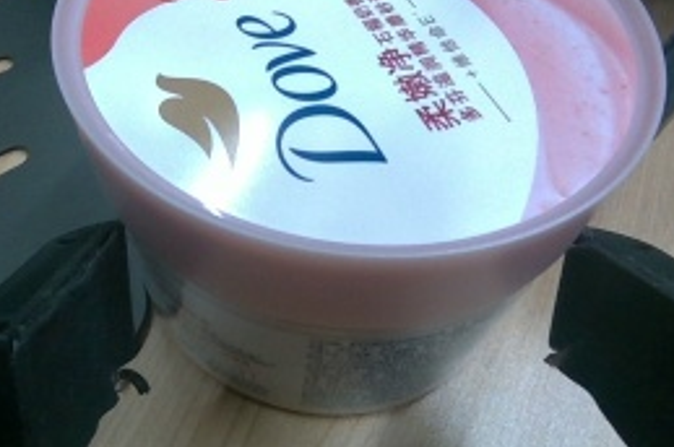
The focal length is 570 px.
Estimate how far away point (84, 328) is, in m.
0.080
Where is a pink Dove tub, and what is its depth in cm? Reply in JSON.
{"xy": [365, 94], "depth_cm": 7.5}
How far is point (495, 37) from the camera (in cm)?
8.2
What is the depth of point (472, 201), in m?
0.066
